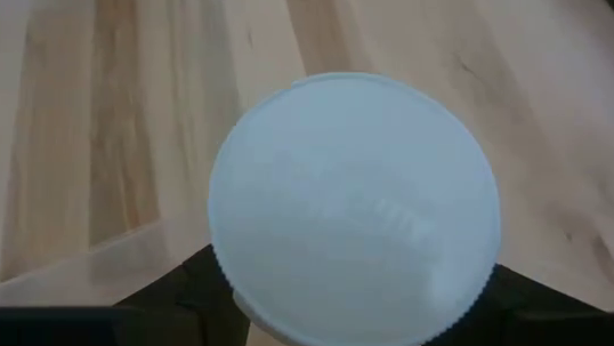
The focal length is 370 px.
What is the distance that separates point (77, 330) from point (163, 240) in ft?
0.525

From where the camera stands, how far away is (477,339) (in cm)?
6.7

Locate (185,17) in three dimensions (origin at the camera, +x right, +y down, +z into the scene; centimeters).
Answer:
(-8.1, -10.4, 24.2)

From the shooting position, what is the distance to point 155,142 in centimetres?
20.5

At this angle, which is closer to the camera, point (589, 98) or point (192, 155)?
point (192, 155)

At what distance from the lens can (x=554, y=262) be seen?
19.2cm

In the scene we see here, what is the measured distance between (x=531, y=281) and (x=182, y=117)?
191mm

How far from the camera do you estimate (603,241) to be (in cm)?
19.8

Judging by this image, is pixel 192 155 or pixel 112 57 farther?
pixel 112 57

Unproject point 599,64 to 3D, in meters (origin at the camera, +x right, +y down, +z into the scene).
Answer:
(0.189, -0.070, 0.244)

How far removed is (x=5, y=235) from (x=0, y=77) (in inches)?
4.09

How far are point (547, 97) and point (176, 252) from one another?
23.5 cm

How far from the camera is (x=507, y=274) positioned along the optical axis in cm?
7.2

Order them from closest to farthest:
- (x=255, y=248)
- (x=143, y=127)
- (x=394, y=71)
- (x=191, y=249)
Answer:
(x=255, y=248) → (x=191, y=249) → (x=143, y=127) → (x=394, y=71)

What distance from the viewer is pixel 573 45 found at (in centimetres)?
25.0

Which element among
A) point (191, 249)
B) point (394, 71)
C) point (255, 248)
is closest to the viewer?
point (255, 248)

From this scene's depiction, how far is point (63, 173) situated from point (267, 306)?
18.7cm

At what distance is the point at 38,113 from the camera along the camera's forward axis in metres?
0.208

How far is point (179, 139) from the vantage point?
20.7cm

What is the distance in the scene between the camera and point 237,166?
0.215ft

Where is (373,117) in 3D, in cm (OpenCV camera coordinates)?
(1.2, -1.0, 6.9)

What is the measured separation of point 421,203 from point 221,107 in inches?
6.81

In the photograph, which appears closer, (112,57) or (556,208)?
(556,208)
